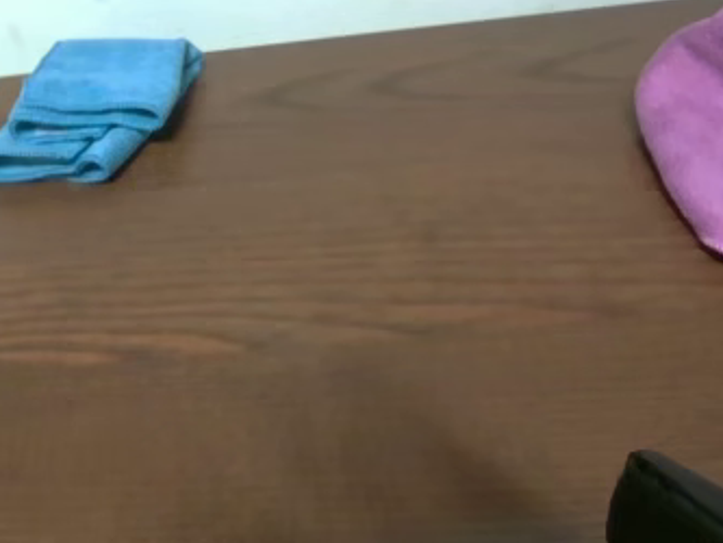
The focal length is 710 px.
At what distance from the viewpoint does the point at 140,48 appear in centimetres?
51.5

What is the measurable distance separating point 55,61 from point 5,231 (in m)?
0.158

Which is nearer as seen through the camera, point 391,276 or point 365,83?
point 391,276

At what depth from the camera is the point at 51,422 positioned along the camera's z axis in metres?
0.302

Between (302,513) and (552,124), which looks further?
(552,124)

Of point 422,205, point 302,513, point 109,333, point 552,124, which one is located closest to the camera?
point 302,513

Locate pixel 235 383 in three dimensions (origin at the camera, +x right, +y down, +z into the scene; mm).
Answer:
(-57, 50, 315)

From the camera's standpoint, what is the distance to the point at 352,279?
0.363 metres

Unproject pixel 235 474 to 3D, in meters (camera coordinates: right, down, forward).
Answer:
(-0.051, 0.080, 0.280)

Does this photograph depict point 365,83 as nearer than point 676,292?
No

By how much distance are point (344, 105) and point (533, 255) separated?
0.662 ft

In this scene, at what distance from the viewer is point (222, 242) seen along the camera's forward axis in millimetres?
394

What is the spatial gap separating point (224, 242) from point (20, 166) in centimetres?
16.6

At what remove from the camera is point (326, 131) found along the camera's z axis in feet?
1.576

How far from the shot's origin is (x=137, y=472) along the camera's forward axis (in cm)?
28.1

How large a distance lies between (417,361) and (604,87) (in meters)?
0.280

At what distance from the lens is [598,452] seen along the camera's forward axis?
0.282 meters

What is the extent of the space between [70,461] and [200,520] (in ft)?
0.217

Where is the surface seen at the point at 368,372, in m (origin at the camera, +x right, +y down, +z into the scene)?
(0.002, 0.044, 0.316)

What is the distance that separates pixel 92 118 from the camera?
0.450 m

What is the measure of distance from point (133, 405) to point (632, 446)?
205mm

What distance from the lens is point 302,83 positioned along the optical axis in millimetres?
540

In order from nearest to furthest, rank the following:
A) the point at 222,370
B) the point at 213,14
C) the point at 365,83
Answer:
the point at 222,370 → the point at 365,83 → the point at 213,14
